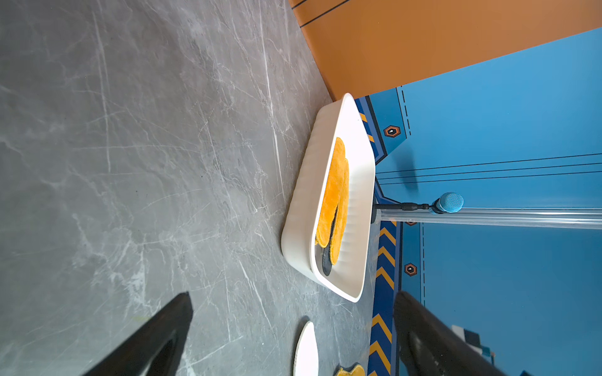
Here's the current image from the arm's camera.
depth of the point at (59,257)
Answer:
Maybe 0.145 metres.
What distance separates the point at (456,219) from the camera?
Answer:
Looks like 0.799 metres.
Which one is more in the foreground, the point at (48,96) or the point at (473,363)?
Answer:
The point at (473,363) is closer.
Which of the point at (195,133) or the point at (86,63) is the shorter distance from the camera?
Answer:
The point at (86,63) is closest.
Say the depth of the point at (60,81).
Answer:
It's about 0.150 metres away.
